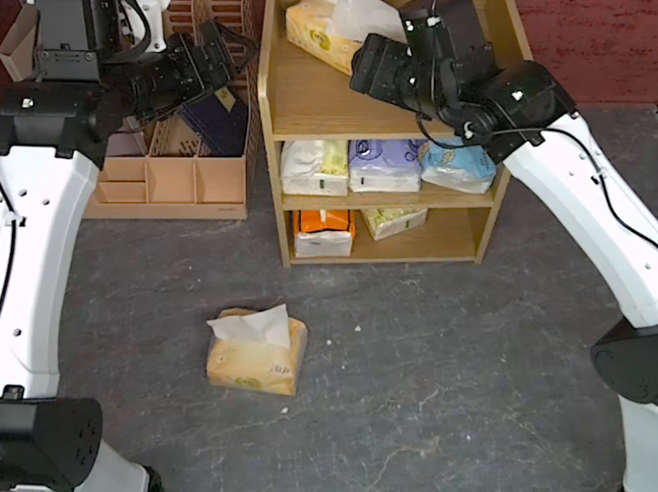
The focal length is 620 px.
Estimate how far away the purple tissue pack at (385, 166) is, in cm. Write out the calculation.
Real size ≈ 10.5 cm
Opposite edges: (347, 166), (423, 166)
Size in pixels = 423 - 347 = 76 px
Distance from the camera = focal length * real size / size in pixels = 620 * 10.5 / 76 = 85.7 cm
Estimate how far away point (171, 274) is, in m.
0.995
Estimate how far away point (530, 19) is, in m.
1.127
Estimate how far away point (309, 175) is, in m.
0.837
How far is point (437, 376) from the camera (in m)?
0.894
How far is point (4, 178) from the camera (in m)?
0.458
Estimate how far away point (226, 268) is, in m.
0.999
